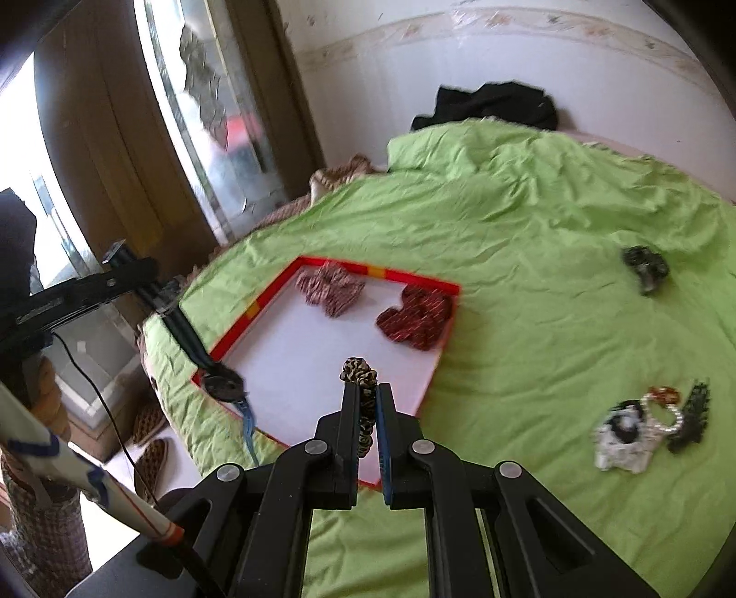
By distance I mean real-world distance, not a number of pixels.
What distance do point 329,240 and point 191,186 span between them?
65.8cm

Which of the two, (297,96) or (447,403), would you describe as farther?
(297,96)

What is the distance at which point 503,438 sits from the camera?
0.749 feet

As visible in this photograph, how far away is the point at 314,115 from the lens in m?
0.987

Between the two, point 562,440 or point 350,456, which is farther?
point 562,440

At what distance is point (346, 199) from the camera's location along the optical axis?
63.3 cm

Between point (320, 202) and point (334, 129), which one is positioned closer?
point (320, 202)

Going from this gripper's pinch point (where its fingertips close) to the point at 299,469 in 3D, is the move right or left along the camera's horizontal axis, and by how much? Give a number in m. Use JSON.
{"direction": "left", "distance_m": 0.019}

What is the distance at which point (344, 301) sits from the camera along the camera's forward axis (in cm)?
37.4

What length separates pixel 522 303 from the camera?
34.1 centimetres

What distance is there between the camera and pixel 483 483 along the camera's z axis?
0.216ft

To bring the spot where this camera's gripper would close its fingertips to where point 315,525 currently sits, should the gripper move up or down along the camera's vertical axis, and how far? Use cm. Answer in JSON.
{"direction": "down", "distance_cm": 14.6}

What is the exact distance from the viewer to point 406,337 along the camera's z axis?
0.312m

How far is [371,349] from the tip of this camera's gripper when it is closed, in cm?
19.9

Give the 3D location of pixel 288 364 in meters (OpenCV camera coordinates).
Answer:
(-0.091, 0.057, 0.332)

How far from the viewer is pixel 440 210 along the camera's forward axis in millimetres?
515

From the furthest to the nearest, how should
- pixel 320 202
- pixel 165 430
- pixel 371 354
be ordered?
pixel 165 430
pixel 320 202
pixel 371 354

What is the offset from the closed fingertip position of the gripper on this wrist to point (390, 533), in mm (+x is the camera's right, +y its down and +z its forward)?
(22, 143, 54)

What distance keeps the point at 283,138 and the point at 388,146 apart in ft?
1.775

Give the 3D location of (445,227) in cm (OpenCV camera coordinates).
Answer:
(15.4, -16.7, 49.4)

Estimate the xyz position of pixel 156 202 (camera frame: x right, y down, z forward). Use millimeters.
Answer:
(-690, -384, 699)

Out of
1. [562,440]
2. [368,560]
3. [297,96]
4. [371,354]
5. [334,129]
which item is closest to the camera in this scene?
[368,560]

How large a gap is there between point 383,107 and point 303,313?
940 millimetres

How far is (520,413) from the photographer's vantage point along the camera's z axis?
0.241 metres

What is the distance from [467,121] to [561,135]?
231 mm

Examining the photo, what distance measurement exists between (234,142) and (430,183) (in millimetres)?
780

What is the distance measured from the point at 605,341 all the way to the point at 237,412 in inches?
18.28
